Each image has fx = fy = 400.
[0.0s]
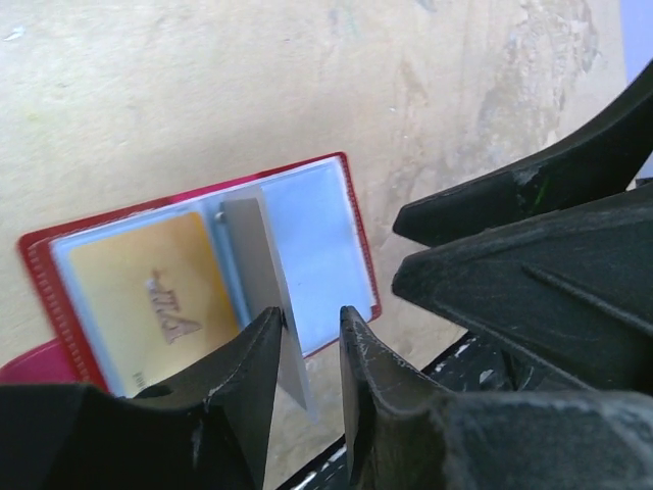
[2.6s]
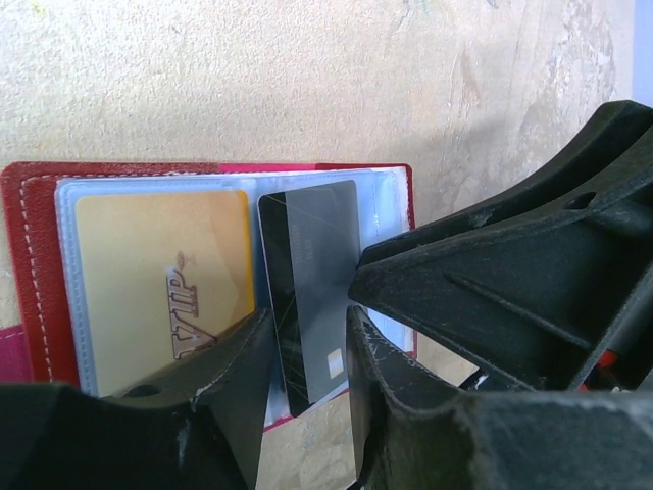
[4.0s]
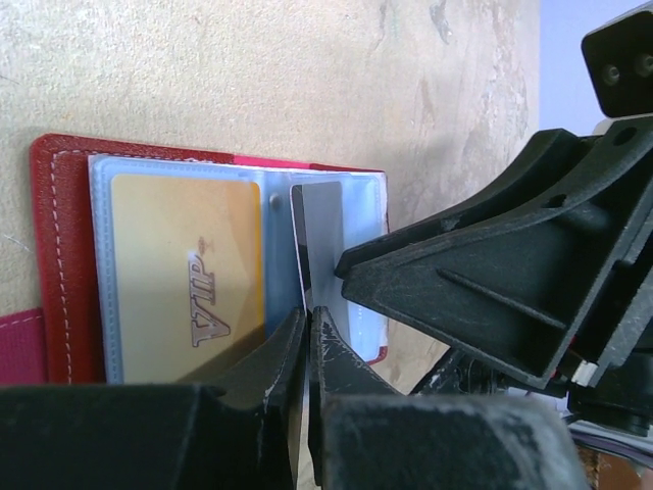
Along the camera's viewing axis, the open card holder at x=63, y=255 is 97 mm out.
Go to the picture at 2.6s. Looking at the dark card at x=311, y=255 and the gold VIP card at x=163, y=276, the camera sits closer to the gold VIP card.
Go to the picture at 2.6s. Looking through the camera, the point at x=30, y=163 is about 102 mm away.
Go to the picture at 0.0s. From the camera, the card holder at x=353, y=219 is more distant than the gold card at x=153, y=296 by 60 mm.
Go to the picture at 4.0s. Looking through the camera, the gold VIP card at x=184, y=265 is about 119 mm away.
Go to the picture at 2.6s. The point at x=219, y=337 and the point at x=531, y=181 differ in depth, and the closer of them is the point at x=219, y=337.
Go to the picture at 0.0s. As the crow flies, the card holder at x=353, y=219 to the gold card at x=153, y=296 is 113 mm.
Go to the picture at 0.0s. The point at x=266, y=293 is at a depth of 169 mm.
